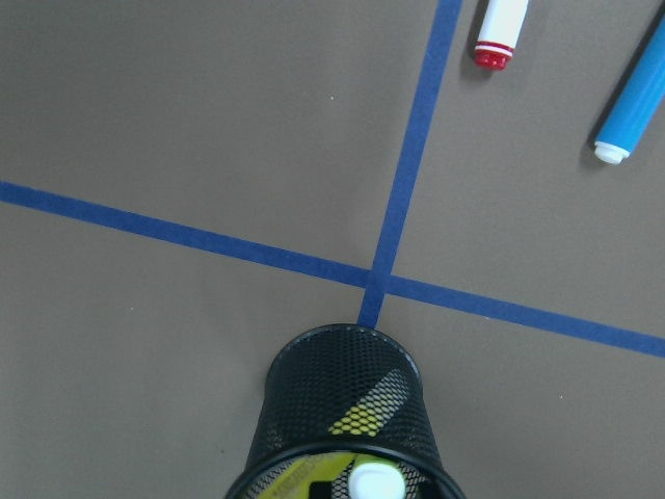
**Question:** please estimate depth for point <150, 412>
(in inches)
**Answer:** ~10.2 inches.

**Question:** please estimate depth for point <661, 95>
(in inches)
**Answer:** ~8.0 inches.

**Question:** distance from point <150, 412> to point <4, 251> (inches)?
**Answer:** ~4.4 inches.

**Question:** i need the depth for point <464, 211>
(in inches)
**Answer:** ~8.9 inches.

